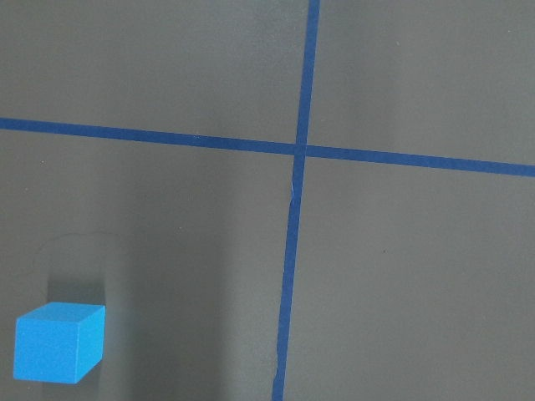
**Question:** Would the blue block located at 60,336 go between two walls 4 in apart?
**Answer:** yes

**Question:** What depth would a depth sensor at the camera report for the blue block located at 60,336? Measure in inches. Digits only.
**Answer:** 11.7

